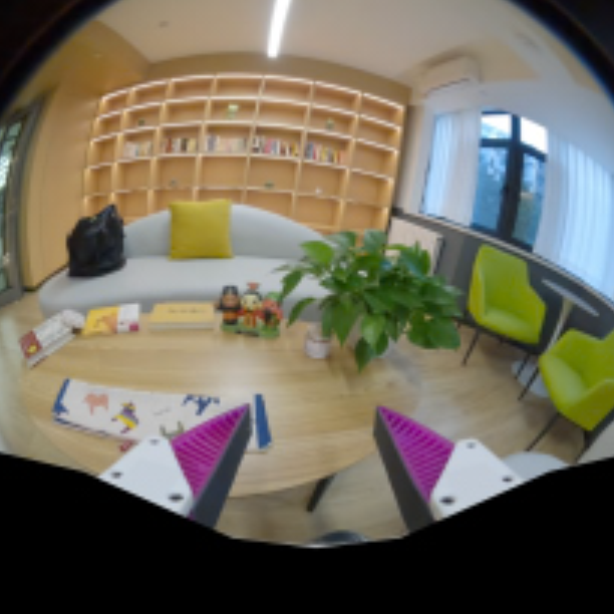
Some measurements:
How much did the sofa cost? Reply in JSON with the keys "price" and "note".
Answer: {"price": null, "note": "The photo can't show what the sofa cost."}
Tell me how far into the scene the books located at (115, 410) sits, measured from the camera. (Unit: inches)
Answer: Depth: 15.3 in.
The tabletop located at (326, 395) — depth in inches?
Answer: The tabletop located at (326, 395) sits about 22.2 in away.
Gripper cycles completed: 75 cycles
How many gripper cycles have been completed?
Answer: 75 gripper cycles have been completed.
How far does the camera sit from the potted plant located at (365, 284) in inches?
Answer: About 22.2 in from the camera.
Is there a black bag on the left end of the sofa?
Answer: Yes, there is.
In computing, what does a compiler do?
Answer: A compiler translates source code into a lower-level form, such as machine code, that a computer can run.
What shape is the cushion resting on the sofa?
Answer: The cushion is roughly square.
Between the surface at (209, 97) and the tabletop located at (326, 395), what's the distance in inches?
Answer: 120.9 in
